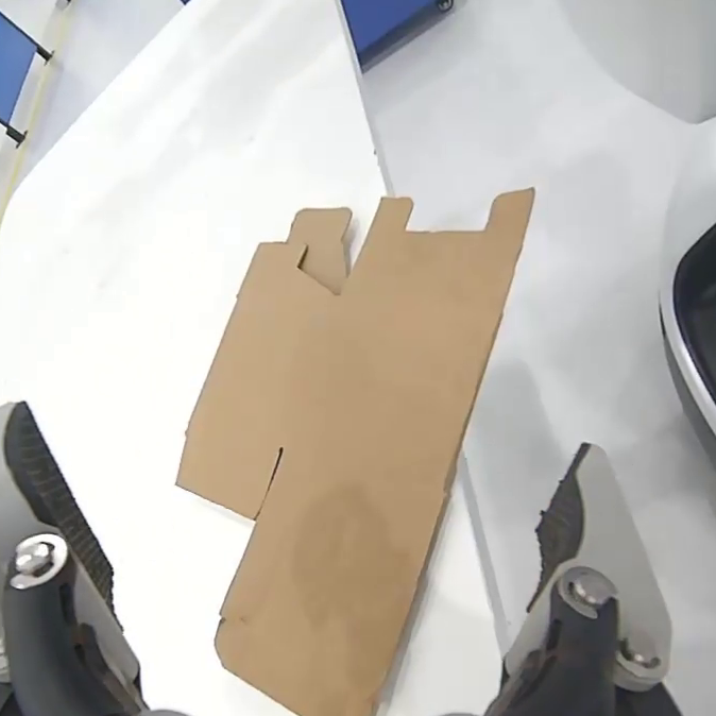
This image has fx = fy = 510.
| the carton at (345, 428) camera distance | 23.0 cm |
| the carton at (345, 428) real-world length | 23.9 cm |
